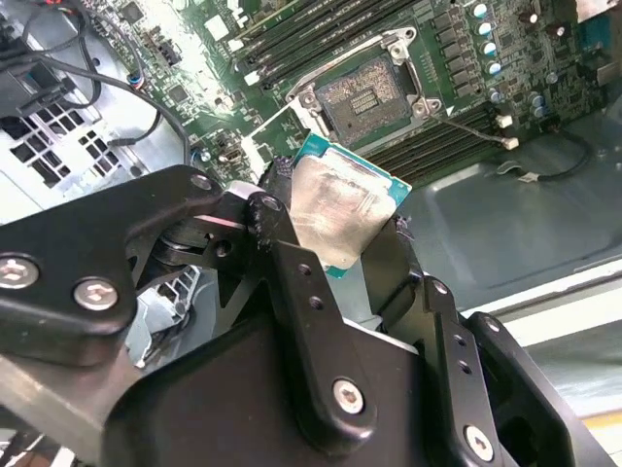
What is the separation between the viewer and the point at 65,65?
0.261 meters

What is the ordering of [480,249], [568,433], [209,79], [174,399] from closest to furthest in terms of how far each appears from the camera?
[174,399], [568,433], [480,249], [209,79]

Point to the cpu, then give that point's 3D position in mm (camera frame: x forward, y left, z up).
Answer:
(336, 208), at (146, -10, 9)

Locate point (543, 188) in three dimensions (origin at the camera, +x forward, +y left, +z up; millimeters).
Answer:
(268, -164, 30)

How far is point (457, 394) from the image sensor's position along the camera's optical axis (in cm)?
7.6

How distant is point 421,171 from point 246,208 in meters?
0.241

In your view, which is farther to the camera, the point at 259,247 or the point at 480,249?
the point at 480,249

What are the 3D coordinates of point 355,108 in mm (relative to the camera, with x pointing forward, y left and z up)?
(293, -35, 94)

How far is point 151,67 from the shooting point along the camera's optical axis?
28.1 centimetres

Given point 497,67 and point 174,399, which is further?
point 497,67

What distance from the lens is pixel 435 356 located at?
0.086m

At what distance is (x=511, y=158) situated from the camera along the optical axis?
1.000 ft

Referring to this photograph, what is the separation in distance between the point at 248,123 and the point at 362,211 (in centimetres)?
18.8

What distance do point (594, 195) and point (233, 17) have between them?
262 mm

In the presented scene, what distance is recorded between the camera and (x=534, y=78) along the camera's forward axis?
0.916 feet

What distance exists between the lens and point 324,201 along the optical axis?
0.475 feet

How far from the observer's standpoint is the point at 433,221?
29.8 centimetres

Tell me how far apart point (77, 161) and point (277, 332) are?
0.280m
